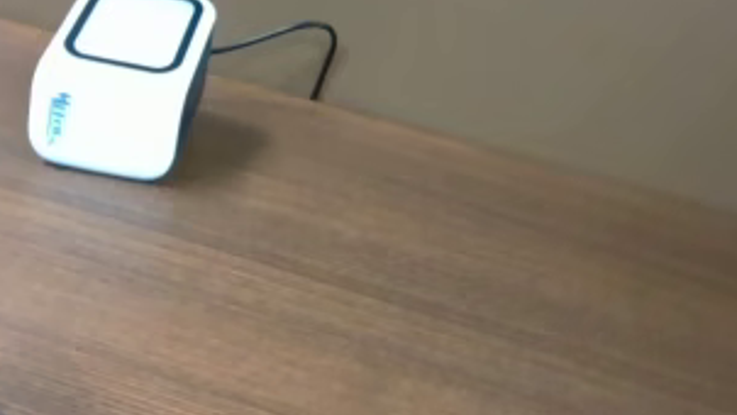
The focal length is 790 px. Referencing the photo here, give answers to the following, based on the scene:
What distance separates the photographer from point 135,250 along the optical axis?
0.422 metres

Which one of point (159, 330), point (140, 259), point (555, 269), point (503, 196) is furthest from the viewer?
point (503, 196)

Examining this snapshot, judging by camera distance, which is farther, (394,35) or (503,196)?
(394,35)

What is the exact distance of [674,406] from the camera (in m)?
0.402

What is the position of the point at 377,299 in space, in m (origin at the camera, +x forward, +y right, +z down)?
(0.427, 0.005, 0.048)

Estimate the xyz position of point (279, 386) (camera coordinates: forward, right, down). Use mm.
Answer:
(360, -39, 79)

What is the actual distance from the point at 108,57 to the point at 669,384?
363mm

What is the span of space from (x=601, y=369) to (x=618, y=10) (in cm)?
26.8

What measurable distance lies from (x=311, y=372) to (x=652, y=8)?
14.12 inches

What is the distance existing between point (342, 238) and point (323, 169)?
0.265 ft

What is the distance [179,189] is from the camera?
48.1 centimetres

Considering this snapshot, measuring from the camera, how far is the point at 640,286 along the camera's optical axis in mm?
489

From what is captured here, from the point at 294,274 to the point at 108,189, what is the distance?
12.6 cm

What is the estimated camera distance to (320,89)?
0.629 m

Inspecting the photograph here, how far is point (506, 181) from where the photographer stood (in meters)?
0.574

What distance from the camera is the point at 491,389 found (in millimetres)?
385

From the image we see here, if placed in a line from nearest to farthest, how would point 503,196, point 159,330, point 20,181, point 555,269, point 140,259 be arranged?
point 159,330 < point 140,259 < point 20,181 < point 555,269 < point 503,196

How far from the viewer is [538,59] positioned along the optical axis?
1.909 feet

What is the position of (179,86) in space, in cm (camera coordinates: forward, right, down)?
(46.5, -11.1, -7.2)

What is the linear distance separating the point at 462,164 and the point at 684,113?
0.557 feet

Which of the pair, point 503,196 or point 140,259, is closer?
point 140,259

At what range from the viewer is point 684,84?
568 millimetres

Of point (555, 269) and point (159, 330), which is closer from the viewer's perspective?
point (159, 330)
